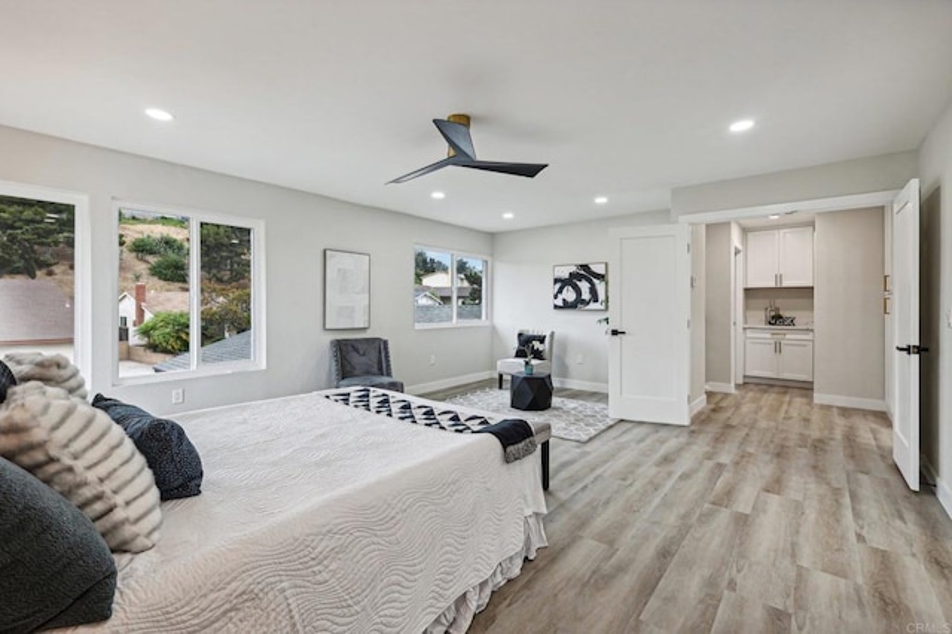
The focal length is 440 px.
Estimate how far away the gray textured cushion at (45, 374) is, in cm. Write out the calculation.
Edges: (2, 361), (84, 378)
True span: about 34.5 cm
Apparent span = sqrt((84 - 2)^2 + (378 - 361)^2) = 84 px
Depth = focal length * true span / apparent span = 440 * 34.5 / 84 = 180.7 cm
